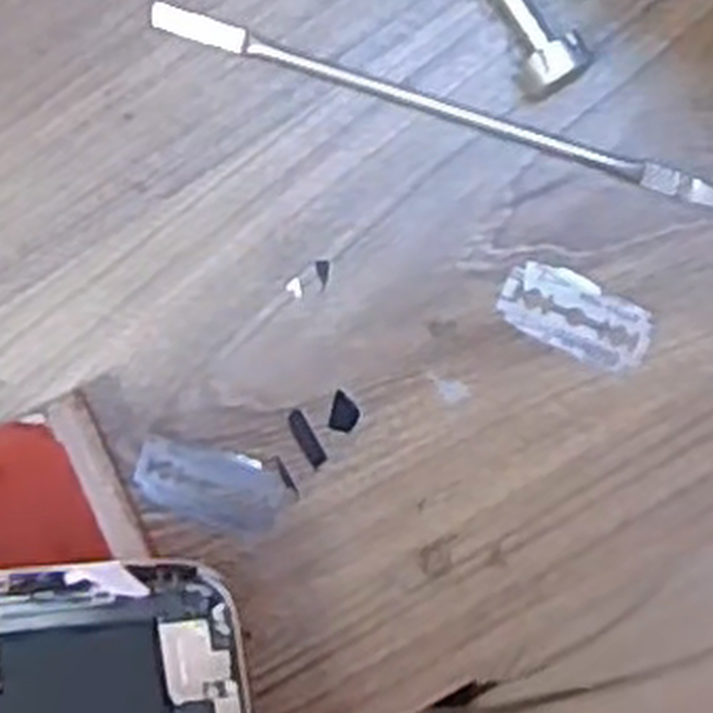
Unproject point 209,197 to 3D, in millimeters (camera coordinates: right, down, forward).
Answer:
(-42, -46, 352)

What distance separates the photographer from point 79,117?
0.35 meters

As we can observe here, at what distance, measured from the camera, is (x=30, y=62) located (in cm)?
34.9

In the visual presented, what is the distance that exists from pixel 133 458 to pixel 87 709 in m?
0.07

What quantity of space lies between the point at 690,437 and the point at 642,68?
4.02 inches

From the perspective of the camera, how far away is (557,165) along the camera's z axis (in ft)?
1.13

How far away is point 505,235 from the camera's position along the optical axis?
13.66 inches

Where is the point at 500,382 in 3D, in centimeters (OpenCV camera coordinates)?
(4.0, 0.7, 35.3)

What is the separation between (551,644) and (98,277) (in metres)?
0.28

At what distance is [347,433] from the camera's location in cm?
35.7

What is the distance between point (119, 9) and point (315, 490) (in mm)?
148

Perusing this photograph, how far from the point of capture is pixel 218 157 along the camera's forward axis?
0.35 meters

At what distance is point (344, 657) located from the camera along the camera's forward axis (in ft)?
1.20

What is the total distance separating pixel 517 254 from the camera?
0.35 m

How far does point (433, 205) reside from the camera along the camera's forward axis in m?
0.35

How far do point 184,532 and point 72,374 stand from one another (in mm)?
56

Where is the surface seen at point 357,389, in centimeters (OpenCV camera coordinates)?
(0.0, 0.9, 35.6)

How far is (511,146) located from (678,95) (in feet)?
0.15
